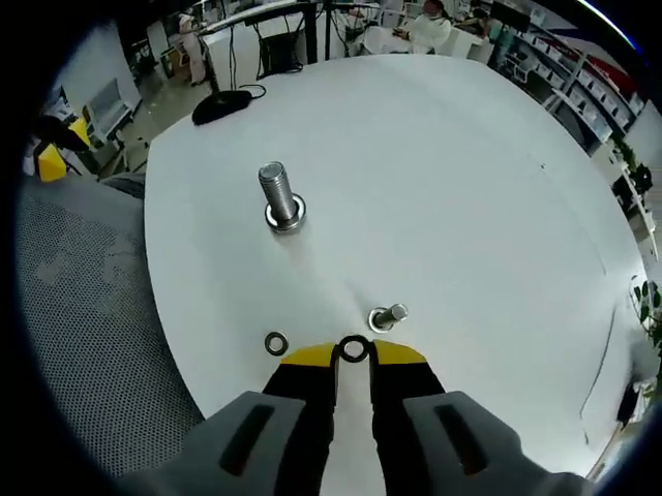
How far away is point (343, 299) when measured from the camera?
0.170m

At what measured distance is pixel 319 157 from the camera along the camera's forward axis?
0.230m

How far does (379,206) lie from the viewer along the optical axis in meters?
0.205

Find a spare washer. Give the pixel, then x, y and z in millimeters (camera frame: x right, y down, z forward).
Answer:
(275,342), at (-54, 75, 154)

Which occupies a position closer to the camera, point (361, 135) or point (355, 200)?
point (355, 200)

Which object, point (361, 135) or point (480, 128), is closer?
point (361, 135)

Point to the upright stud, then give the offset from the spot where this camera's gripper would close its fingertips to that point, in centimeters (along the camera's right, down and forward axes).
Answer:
[279, 199], offset (-5.9, -9.0, 2.6)

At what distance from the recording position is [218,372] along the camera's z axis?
0.139 meters

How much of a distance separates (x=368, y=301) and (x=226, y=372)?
5.36 inches

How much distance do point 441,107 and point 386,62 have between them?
0.782 feet

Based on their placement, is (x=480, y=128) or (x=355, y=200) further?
(x=480, y=128)

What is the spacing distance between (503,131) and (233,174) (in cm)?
45.6

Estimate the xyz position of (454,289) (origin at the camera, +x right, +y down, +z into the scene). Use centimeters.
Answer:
(9.7, 3.8, 17.4)

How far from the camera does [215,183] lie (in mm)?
216

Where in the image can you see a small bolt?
(389, 315)

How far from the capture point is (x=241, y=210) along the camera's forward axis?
201 millimetres

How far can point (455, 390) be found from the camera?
0.138 m

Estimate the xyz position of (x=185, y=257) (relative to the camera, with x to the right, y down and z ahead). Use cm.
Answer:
(-16.1, 1.1, 17.9)

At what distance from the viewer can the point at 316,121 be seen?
0.854 feet

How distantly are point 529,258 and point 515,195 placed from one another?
0.304 feet
